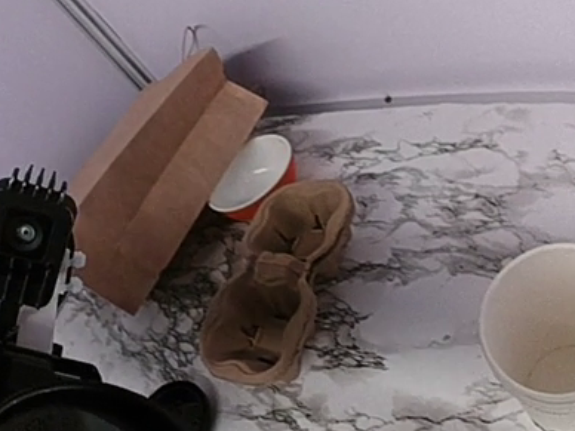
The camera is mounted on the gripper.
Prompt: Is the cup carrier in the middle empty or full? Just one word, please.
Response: Empty

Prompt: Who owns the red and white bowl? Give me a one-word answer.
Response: Unknown

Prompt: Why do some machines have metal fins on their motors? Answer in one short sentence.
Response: The fins give heat more surface to escape from, which keeps the motor cool.

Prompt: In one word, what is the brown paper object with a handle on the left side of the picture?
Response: Bag

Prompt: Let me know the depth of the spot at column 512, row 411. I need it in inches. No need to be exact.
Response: 13 inches

